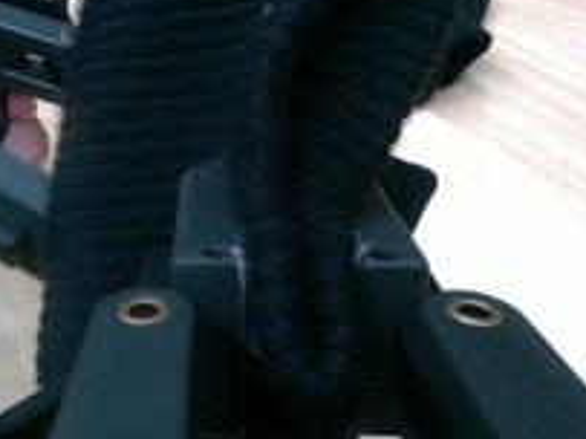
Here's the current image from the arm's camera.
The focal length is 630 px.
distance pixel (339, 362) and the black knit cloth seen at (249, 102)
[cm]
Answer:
3.4 cm or so.
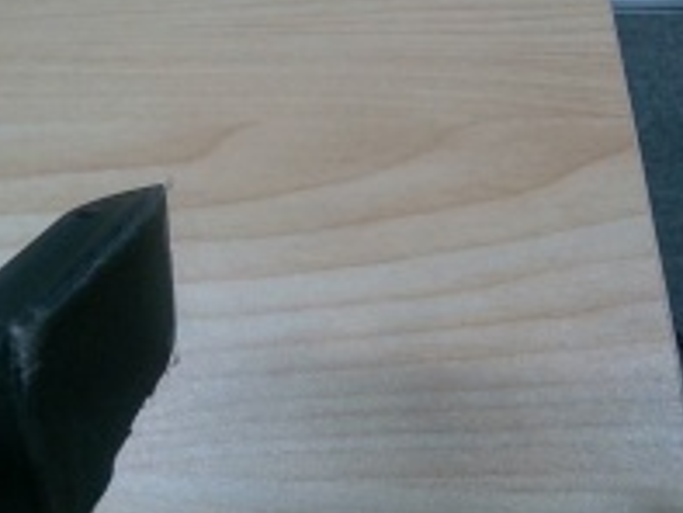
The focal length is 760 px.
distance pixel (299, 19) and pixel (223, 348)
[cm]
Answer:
10.7 cm or so.
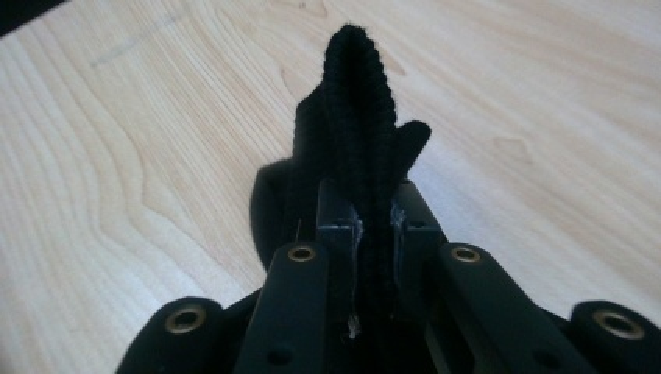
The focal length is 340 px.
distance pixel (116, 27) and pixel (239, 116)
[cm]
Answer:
13.4 cm or so.
